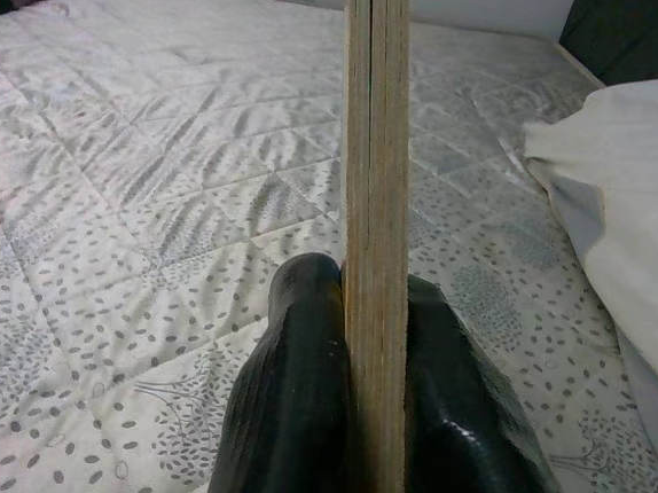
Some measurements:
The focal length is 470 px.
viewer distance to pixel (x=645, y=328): 36 centimetres
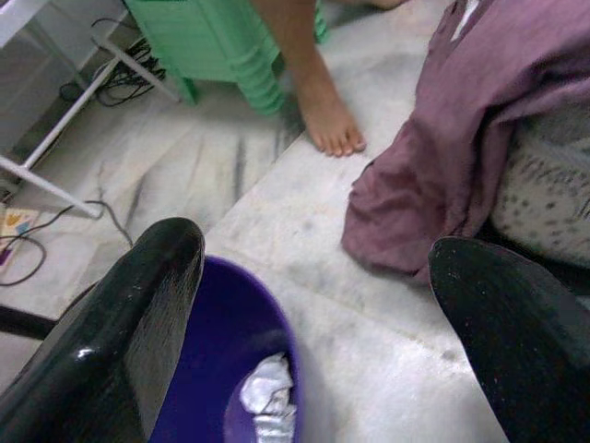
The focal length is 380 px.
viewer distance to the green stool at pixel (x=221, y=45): 78 centimetres
